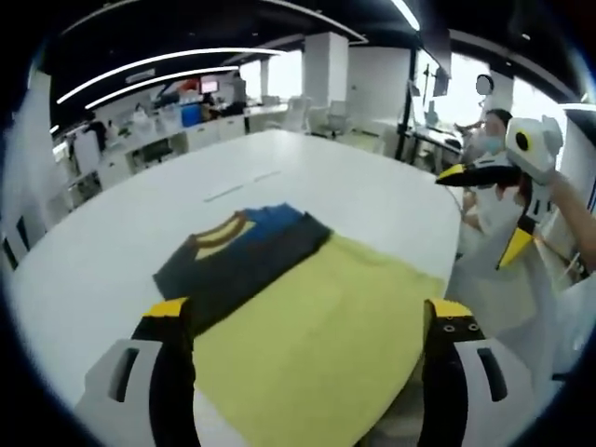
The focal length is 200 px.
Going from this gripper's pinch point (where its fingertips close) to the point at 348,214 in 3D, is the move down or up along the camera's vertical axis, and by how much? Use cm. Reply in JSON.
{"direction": "up", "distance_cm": 5.9}

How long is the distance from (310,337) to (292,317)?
0.039m

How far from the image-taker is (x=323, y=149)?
2.832ft

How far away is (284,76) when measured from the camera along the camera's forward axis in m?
4.924

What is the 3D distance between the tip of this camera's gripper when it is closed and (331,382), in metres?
0.150

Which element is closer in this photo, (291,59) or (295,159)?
(295,159)

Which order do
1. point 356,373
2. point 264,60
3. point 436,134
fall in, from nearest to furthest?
point 356,373
point 436,134
point 264,60

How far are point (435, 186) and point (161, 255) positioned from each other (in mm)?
840

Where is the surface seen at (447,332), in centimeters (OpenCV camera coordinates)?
(6.6, 5.3, 6.3)

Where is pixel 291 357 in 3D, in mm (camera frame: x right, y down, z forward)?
(-17, 168, 197)

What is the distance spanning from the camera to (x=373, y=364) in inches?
7.24

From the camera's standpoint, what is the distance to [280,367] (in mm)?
184

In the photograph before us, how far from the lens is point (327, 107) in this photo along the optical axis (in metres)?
3.567

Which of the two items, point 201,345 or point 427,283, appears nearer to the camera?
point 201,345

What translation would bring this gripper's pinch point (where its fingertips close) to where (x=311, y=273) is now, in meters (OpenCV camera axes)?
(0.011, 0.037, 0.185)

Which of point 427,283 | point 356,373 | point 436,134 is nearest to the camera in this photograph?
point 356,373

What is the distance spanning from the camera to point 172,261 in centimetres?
30.6

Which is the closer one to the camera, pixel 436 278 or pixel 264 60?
pixel 436 278

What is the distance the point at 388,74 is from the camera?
346.2cm

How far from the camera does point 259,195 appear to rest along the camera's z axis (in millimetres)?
514

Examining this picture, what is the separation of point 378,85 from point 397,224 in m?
4.931

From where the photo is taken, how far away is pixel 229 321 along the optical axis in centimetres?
23.0

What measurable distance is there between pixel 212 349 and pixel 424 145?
2.944 m

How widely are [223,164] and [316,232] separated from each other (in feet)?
1.778

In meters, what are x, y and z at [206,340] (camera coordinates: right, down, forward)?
(-0.133, 0.162, 0.201)

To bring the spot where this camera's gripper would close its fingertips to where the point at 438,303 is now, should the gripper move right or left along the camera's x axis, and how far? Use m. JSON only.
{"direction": "right", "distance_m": 0.082}

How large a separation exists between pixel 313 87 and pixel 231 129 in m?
2.677
